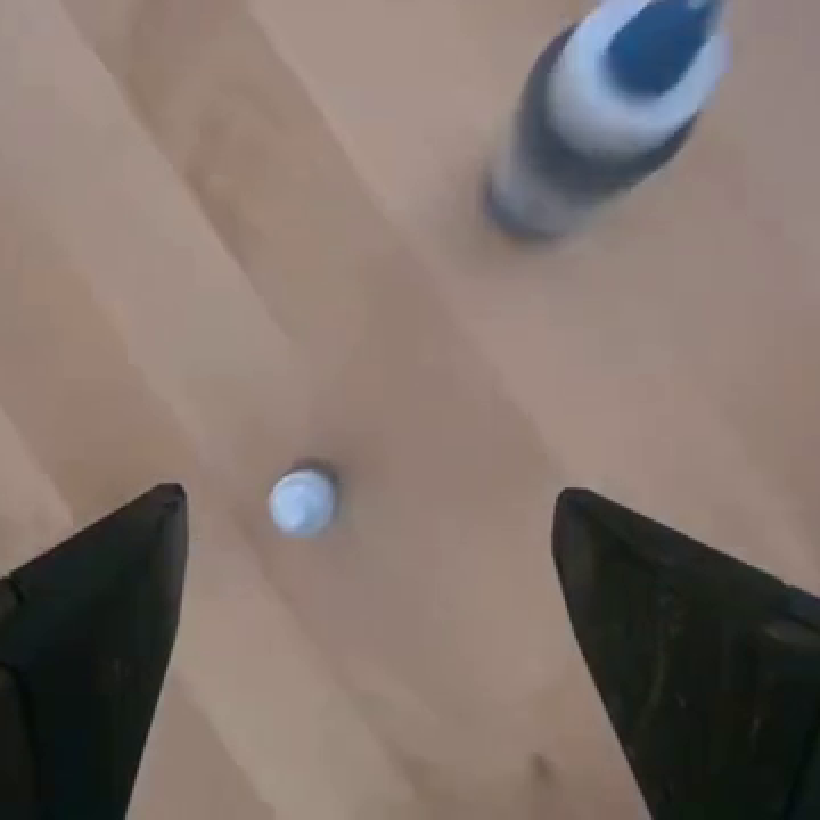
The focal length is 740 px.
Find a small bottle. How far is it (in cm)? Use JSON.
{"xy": [625, 76], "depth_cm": 13.6}
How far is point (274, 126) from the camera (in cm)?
23.1
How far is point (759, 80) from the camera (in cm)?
21.6
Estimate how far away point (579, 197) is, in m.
0.182
